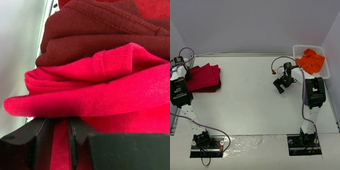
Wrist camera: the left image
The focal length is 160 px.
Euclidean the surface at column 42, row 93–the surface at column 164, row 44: 8.4 centimeters.
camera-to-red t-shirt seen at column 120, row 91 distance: 9.1 centimeters.
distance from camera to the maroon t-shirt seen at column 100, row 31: 10.4 centimeters.
